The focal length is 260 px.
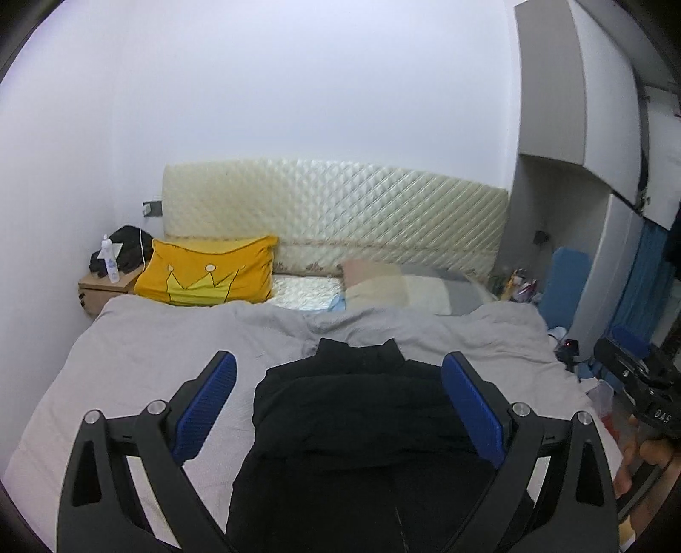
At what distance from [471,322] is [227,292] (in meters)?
0.868

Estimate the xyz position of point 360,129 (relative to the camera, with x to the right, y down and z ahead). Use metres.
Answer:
(0.098, -0.667, 1.018)

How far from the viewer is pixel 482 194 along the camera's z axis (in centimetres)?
108.1

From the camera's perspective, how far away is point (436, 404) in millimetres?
451

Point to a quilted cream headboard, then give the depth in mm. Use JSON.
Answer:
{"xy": [341, 221], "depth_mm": 1117}

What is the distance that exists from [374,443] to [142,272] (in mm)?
1079

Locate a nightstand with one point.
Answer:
(107, 289)

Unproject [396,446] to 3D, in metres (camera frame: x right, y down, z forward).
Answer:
(0.099, 0.282, 0.370)

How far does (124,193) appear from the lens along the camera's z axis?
1032 mm

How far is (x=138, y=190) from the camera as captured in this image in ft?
3.408

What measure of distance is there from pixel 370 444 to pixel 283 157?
3.611 feet

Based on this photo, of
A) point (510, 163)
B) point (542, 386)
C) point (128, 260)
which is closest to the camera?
point (542, 386)

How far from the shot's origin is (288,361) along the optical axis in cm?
63.9

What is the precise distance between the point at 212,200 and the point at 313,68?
75.4 cm

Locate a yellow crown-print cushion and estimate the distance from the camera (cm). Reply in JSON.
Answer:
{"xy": [209, 277], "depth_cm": 92.2}

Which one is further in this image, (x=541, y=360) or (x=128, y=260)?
(x=128, y=260)

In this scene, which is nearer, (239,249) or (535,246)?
(239,249)

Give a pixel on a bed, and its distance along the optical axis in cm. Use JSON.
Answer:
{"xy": [170, 353], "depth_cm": 59.4}

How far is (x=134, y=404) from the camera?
43.1cm

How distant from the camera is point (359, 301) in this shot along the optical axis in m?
0.914

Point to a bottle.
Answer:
(109, 257)

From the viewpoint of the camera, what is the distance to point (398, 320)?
0.789 metres
